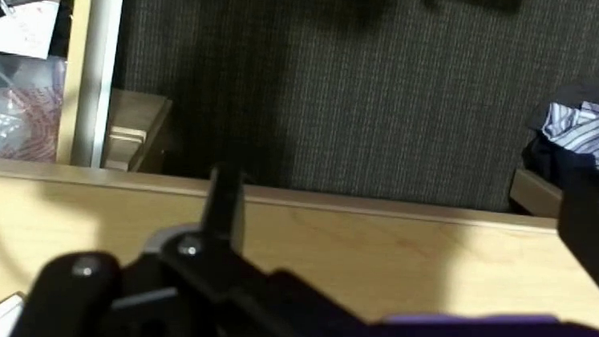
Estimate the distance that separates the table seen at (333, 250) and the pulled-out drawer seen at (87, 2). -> 27cm
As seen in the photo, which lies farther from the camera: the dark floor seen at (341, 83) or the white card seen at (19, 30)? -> The dark floor
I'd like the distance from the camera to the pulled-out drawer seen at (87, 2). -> 45cm
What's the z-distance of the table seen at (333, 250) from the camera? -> 39cm
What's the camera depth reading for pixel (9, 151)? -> 45cm
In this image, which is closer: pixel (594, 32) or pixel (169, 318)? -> Pixel (169, 318)
